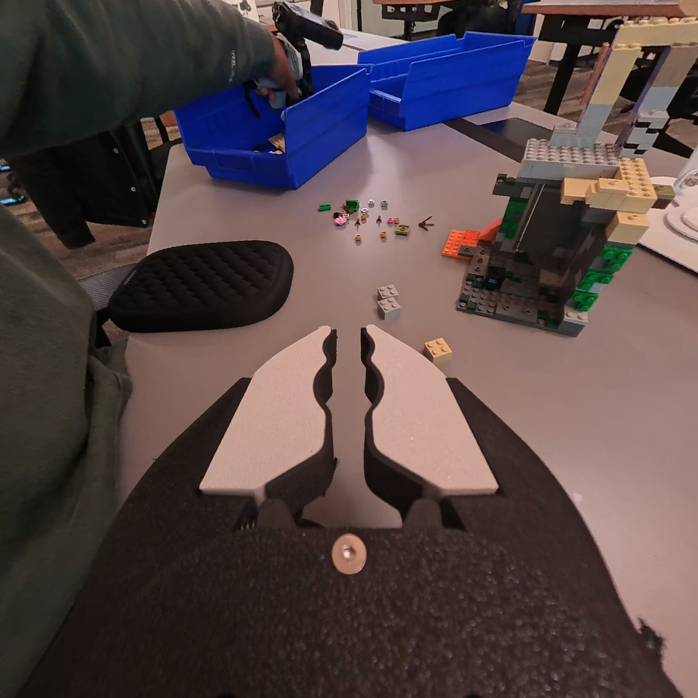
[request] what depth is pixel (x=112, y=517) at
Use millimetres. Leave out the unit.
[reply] 172
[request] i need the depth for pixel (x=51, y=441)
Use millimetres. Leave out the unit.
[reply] 168
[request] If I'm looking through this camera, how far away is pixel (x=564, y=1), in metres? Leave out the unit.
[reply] 1.523
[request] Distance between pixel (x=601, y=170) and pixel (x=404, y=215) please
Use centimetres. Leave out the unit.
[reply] 20.8
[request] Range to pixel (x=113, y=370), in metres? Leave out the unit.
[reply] 0.247
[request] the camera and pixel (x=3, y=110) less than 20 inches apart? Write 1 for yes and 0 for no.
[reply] 1
